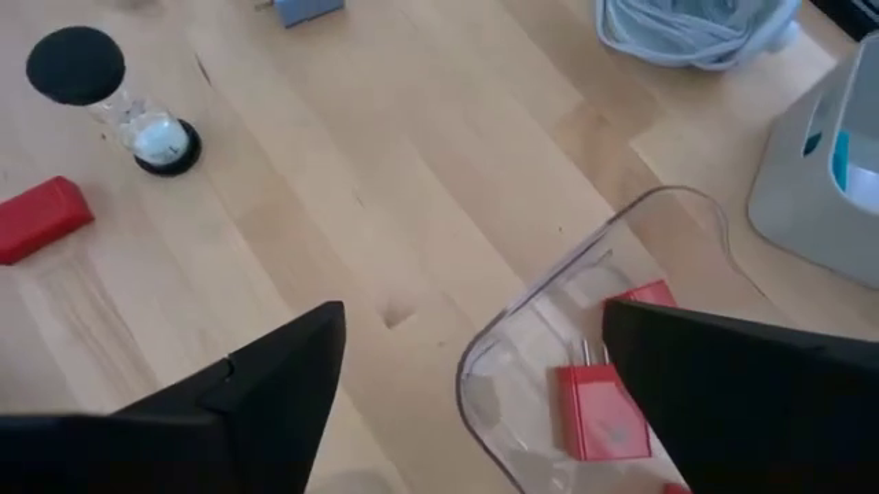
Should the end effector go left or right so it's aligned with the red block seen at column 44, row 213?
Left

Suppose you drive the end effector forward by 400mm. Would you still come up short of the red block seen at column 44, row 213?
No

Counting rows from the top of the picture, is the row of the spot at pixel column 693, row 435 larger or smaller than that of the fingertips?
Larger

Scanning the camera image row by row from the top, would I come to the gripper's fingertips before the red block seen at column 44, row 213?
No

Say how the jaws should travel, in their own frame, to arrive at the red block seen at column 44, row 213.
Left 277mm, down 29mm and forward 192mm

